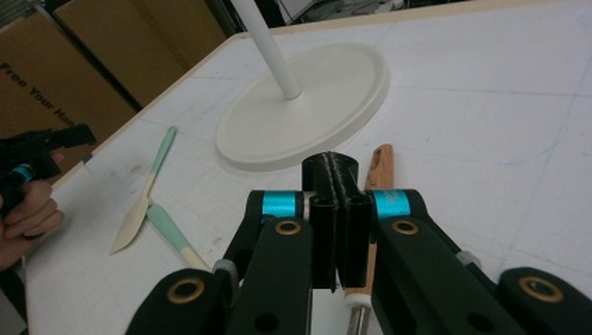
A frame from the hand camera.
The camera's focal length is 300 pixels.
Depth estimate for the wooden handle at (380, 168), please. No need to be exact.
8 inches
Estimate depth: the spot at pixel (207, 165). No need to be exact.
14 inches
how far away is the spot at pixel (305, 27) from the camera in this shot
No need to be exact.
20 inches
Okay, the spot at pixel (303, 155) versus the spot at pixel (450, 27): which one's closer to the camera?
the spot at pixel (303, 155)
